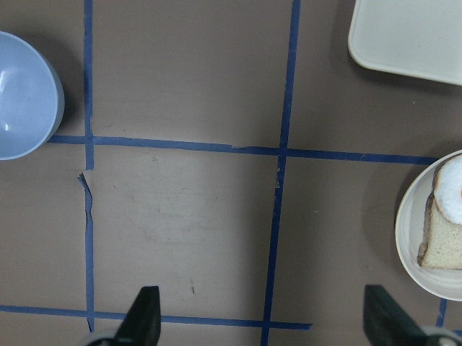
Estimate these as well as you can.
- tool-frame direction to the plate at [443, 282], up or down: down
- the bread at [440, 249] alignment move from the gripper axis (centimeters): 24.8 to the right / 6.6 down
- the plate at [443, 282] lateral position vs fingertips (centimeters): 26.1 to the right
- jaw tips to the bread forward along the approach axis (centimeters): 25.8
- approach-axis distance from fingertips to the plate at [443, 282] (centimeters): 26.7
